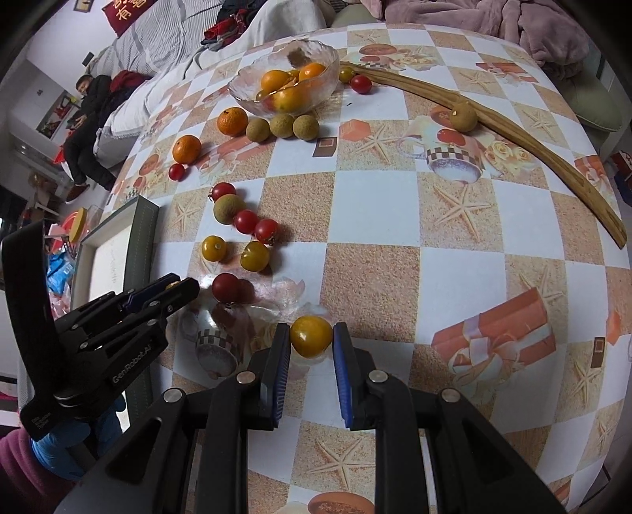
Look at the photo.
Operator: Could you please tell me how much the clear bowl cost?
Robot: I can't tell its price.
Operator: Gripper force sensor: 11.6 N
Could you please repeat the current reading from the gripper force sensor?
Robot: It reads 11.6 N.
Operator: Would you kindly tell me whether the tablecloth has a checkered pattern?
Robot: Yes, the tablecloth has a checkered pattern.
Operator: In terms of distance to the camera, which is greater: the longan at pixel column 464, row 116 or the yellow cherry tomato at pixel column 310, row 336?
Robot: The longan.
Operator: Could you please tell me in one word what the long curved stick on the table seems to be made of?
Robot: Wood
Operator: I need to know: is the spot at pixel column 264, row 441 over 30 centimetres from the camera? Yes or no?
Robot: No.
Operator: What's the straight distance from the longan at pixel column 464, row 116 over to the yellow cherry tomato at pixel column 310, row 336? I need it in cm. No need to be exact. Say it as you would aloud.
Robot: Twenty-one centimetres.
